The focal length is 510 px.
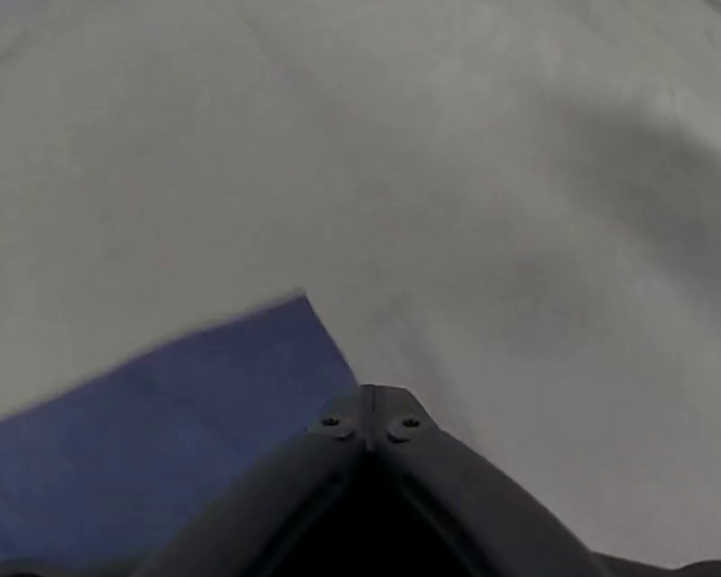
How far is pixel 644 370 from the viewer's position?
0.647 ft

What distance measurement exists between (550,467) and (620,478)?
29 millimetres

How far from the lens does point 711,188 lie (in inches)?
9.66

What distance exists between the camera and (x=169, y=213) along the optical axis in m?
0.27

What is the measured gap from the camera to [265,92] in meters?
0.33

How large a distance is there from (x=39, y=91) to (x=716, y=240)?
1.701ft

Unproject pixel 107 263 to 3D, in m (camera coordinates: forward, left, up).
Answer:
(0.249, 0.133, 0.008)

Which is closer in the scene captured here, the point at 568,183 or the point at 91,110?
the point at 568,183

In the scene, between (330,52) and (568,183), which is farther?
(330,52)

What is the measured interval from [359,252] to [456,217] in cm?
5.3

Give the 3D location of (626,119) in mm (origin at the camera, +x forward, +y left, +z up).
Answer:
(288, -174, 103)

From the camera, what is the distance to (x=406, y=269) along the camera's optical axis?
0.778 ft

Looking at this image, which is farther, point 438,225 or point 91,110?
point 91,110

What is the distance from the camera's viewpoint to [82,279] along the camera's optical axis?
24.3 centimetres

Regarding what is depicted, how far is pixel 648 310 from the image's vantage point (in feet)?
0.69

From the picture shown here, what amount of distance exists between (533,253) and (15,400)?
0.834 ft

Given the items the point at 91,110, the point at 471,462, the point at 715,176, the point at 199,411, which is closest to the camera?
the point at 471,462

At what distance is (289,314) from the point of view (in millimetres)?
225

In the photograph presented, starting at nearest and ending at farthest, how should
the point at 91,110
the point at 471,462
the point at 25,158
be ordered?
the point at 471,462, the point at 25,158, the point at 91,110

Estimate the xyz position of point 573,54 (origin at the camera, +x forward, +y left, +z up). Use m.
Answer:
(0.337, -0.165, 0.173)

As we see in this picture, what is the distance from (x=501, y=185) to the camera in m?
0.26

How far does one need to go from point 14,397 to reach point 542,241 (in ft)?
0.86

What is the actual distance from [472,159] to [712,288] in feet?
0.49
